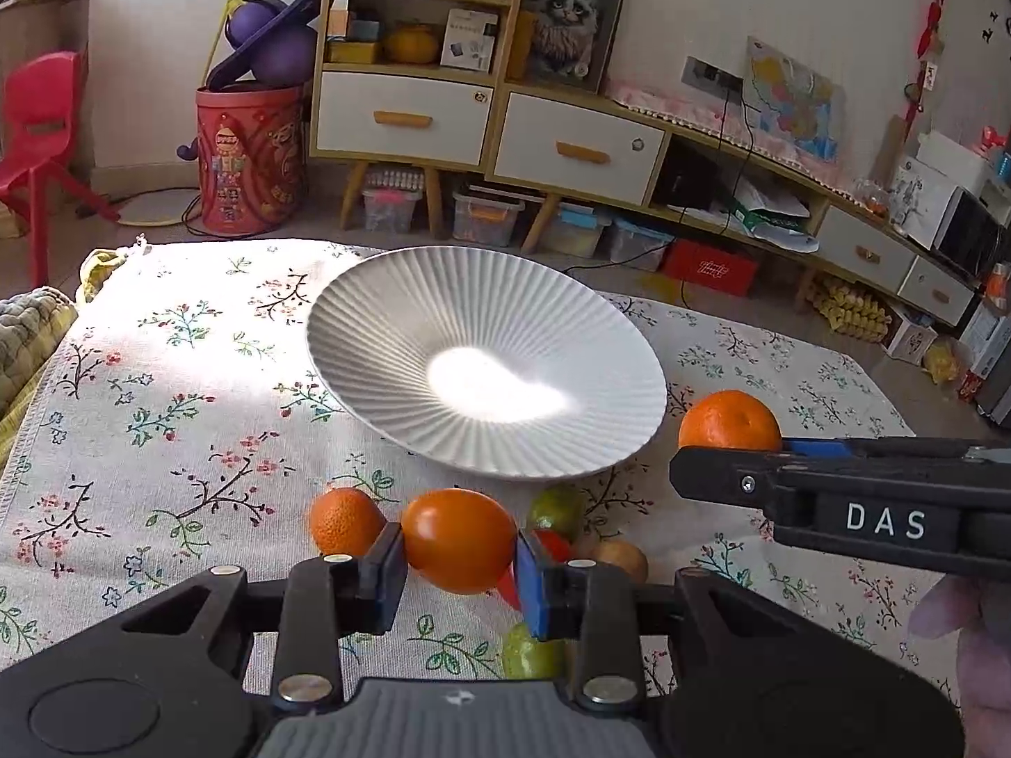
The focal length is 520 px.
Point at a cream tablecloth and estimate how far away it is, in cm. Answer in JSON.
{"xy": [163, 430], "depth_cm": 24.5}
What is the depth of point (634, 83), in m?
1.089
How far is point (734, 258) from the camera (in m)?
1.221
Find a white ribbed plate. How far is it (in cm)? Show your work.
Pixel: (399, 333)
Edges: (313, 305), (661, 421)
Size in the image = √((661 − 313)² + (421 − 305)²) = 367 px
Actual size ≈ 20.5 cm
Depth = focal length × actual size / size in the image = 520 × 20.5 / 367 = 29.0 cm
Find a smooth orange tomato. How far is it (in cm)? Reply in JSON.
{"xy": [458, 549], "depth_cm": 13.7}
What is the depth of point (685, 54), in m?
1.023
